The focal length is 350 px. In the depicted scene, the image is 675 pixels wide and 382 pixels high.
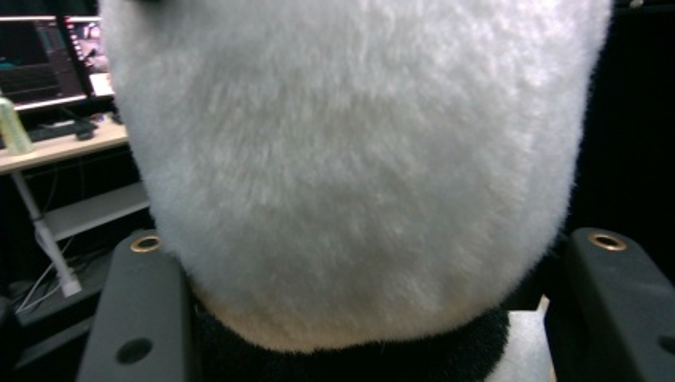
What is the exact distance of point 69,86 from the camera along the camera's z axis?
1678mm

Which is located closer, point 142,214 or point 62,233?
point 62,233

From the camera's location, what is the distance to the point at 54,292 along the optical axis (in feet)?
5.353

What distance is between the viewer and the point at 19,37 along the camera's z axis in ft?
5.000

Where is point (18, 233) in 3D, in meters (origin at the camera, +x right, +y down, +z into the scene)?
(-1.480, 0.194, 1.588)

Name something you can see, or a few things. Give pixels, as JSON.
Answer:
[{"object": "plush toy", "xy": [351, 158]}]

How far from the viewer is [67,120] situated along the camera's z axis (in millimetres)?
1552

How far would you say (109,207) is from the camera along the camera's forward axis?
69.48 inches

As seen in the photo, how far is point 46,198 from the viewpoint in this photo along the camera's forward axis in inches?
64.53

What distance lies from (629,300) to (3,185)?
6.787 feet

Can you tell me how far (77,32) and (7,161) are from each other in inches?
34.74

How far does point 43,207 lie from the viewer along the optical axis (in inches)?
64.27

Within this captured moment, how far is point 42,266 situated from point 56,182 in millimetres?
423

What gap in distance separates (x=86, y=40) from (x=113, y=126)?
526 millimetres

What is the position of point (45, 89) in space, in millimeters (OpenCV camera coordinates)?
(-1362, -473, 1596)

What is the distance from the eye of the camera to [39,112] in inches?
59.40
